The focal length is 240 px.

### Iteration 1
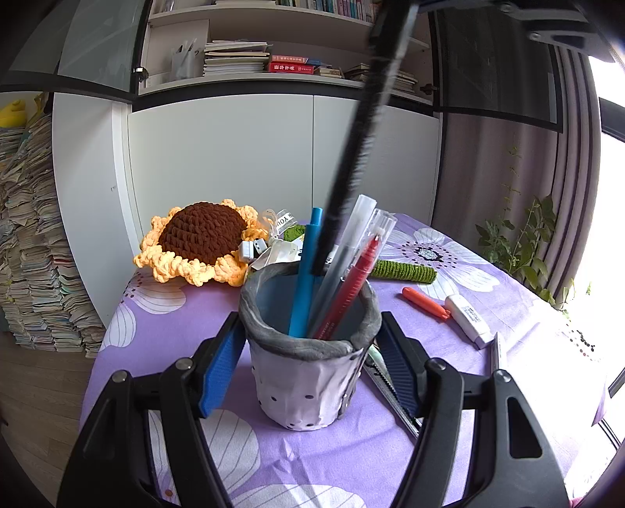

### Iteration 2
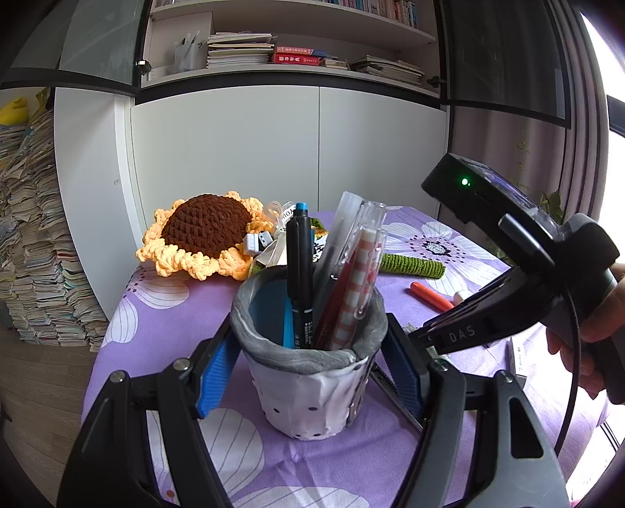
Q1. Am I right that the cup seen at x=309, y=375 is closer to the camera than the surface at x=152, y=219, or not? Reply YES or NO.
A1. YES

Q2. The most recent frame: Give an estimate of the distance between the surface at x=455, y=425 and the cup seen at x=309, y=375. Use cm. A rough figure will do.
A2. 5 centimetres

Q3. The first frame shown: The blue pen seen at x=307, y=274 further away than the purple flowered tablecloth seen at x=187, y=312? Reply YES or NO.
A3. NO

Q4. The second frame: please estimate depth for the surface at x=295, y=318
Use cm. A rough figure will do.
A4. 11 centimetres

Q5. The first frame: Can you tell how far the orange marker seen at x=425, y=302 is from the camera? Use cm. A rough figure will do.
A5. 25 centimetres

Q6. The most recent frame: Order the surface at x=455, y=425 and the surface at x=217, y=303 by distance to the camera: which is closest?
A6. The surface at x=455, y=425

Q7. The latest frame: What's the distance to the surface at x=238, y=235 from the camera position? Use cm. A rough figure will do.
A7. 29 centimetres

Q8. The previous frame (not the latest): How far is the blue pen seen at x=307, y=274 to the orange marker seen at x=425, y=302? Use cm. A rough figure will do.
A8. 19 centimetres

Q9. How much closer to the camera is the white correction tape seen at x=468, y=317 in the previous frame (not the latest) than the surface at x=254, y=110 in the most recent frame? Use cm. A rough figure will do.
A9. 31 centimetres

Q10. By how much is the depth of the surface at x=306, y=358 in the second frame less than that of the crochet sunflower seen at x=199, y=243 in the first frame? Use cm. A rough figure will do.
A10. 19 centimetres

